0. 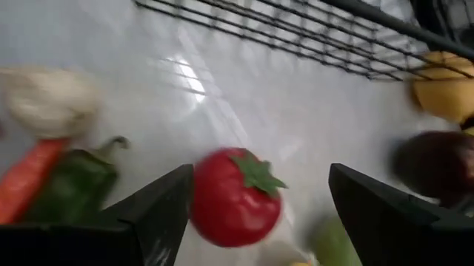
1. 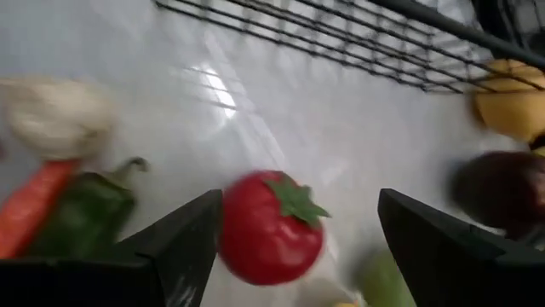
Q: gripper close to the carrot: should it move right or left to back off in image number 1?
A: right
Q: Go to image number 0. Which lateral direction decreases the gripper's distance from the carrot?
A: left
